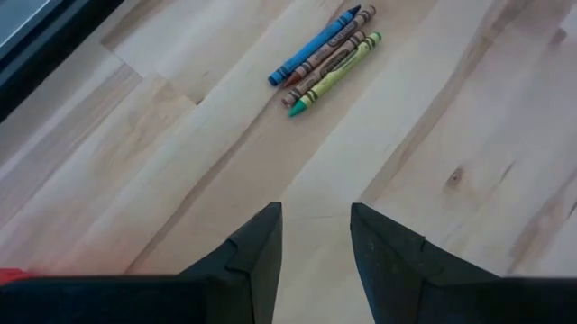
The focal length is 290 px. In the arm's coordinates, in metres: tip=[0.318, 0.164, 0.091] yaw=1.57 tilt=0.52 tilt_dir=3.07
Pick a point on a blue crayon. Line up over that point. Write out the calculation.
Blue crayon: pixel (334, 28)
Going straight down, the gripper lands at: (300, 216)
Offset right in the image ≈ 0.026 m
Offset up in the image ≈ 0.137 m
Image right, in the arm's axes = (cos(yaw), sin(yaw)) = (cos(1.57), sin(1.57)) = (0.001, 1.000)
Image up, in the arm's axes = (-sin(yaw), cos(yaw)) = (-1.000, 0.001)
Move = offset right * image right + offset up * image up = 0.026 * (0.001, 1.000) + 0.137 * (-1.000, 0.001) = (-0.137, 0.026) m
New position = tip + move = (0.318, 0.164) + (-0.137, 0.026) = (0.181, 0.190) m
Distance to move = sqrt((-0.137)^2 + 0.026^2) = 0.139 m
Lined up to begin with (within 0.02 m)? 0.139 >= 0.02, so no
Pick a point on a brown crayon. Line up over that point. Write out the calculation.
Brown crayon: pixel (347, 48)
Going straight down, the gripper lands at: (300, 216)
Offset right in the image ≈ 0.036 m
Offset up in the image ≈ 0.122 m
Image right, in the arm's axes = (cos(yaw), sin(yaw)) = (cos(1.57), sin(1.57)) = (0.001, 1.000)
Image up, in the arm's axes = (-sin(yaw), cos(yaw)) = (-1.000, 0.001)
Move = offset right * image right + offset up * image up = 0.036 * (0.001, 1.000) + 0.122 * (-1.000, 0.001) = (-0.122, 0.036) m
New position = tip + move = (0.318, 0.164) + (-0.122, 0.036) = (0.196, 0.200) m
Distance to move = sqrt((-0.122)^2 + 0.036^2) = 0.127 m
Lined up to begin with (within 0.02 m)? 0.127 >= 0.02, so no
